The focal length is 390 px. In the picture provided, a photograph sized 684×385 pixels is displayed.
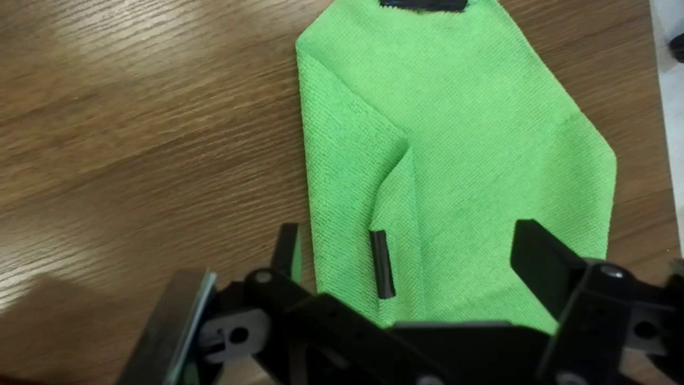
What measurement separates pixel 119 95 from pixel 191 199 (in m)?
0.071

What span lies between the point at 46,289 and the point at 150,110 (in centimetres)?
13.7

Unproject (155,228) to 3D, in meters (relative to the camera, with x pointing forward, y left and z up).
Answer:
(0.248, 0.118, -0.021)

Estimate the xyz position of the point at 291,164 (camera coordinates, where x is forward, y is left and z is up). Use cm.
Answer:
(24.6, 3.2, 1.9)

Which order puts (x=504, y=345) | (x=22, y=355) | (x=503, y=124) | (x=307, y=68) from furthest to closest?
(x=22, y=355) → (x=503, y=124) → (x=307, y=68) → (x=504, y=345)

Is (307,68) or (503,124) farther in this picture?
(503,124)

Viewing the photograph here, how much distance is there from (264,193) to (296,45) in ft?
0.299

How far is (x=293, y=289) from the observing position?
106 mm

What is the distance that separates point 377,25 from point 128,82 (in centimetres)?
14.3

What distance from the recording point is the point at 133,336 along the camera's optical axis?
0.267 meters

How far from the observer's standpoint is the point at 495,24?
0.225 meters

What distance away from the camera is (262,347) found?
10.4 centimetres

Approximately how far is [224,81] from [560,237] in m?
0.233

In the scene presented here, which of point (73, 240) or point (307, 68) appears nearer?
point (307, 68)

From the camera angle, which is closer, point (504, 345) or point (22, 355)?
point (504, 345)

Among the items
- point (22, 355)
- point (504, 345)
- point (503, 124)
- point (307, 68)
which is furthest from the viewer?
point (22, 355)

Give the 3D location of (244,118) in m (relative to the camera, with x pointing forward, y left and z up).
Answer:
(0.235, 0.059, 0.045)

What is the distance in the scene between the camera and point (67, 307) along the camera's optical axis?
0.257m

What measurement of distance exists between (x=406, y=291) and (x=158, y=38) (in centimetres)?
20.9

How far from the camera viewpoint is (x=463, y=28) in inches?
8.82

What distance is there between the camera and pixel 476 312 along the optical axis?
27.0 cm

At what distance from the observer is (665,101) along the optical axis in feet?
0.827

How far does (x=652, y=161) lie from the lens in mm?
263
